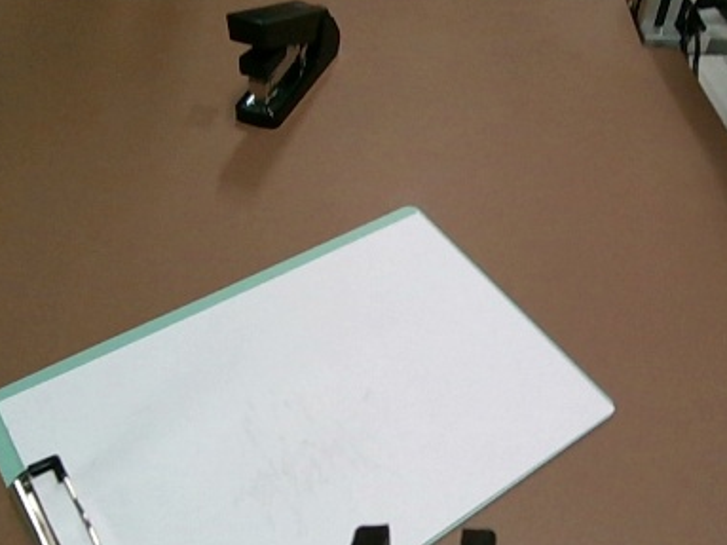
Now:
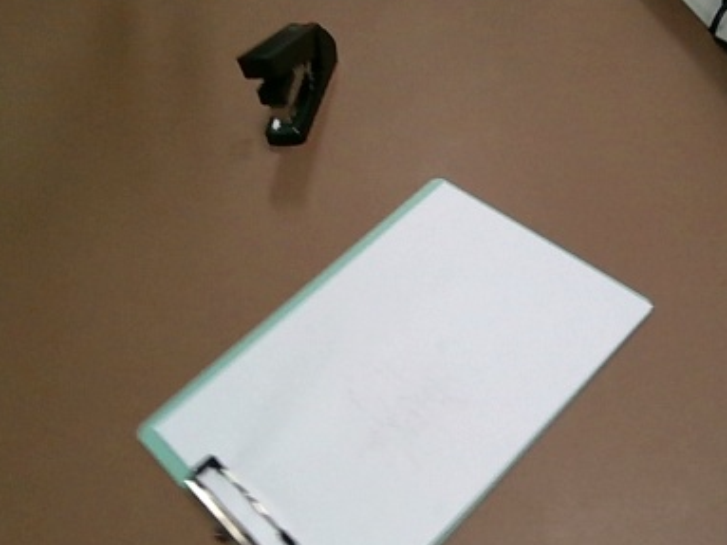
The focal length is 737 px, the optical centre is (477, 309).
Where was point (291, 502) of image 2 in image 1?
[134, 538]
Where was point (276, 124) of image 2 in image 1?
[250, 100]
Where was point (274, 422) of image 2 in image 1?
[145, 433]
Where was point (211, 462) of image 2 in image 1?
[53, 465]
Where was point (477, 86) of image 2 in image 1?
[479, 122]
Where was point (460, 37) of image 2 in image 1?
[473, 68]
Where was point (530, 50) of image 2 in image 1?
[543, 102]
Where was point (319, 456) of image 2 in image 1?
[188, 489]
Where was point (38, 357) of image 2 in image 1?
out of view
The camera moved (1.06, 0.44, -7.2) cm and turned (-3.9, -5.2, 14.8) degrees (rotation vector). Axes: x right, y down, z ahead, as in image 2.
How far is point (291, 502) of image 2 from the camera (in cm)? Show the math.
Match in image 1: (134, 538)
Lens distortion: small
Without the rotation = (134, 538) rotated by (3.9, 5.2, -14.8) degrees = (277, 545)
Disparity in y = 545 - 502 = 43 px
Pixels from centre = 545 - 309 = 236 px
Depth = (focal length · move down - pixels from centre · move ahead) / disparity = (737 · 0.44 - 236 · (-7.2)) / 43 = (324.28 - (-1699.2)) / 43 = 2023.48 / 43 = 47.1 cm
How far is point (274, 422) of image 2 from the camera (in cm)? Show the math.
Match in image 1: (145, 433)
Lens distortion: small
Without the rotation = (145, 433) rotated by (3.9, 5.2, -14.8) degrees = (259, 448)
Disparity in y = 448 - 422 = 26 px
Pixels from centre = 448 - 309 = 139 px
Depth = (focal length · move down - pixels from centre · move ahead) / disparity = (737 · 0.44 - 139 · (-7.2)) / 26 = (324.28 - (-1000.8)) / 26 = 1325.08 / 26 = 51.0 cm
